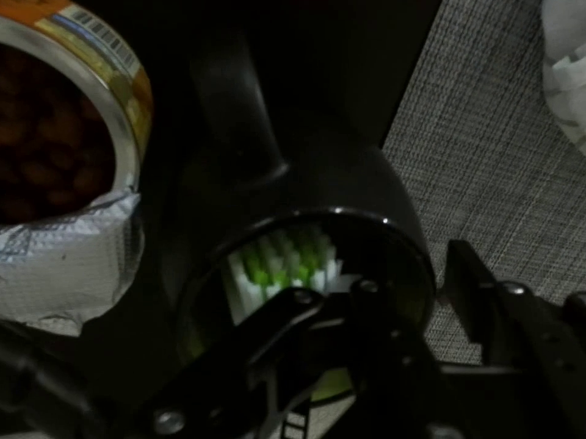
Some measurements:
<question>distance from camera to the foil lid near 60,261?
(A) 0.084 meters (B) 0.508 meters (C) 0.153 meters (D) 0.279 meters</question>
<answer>C</answer>
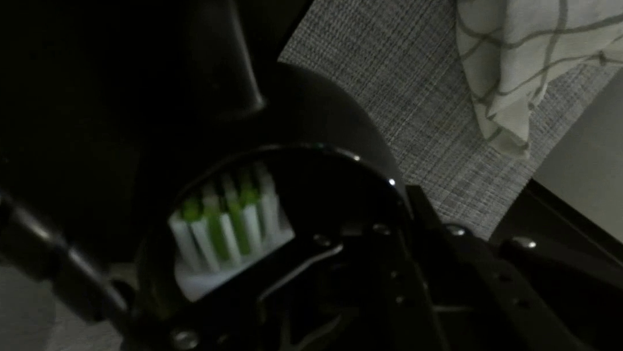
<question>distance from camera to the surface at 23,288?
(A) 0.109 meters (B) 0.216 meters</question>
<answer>B</answer>
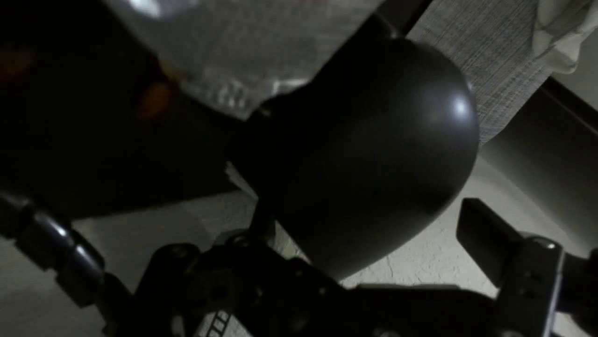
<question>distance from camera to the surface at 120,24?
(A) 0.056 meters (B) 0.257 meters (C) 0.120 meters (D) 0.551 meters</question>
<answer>C</answer>
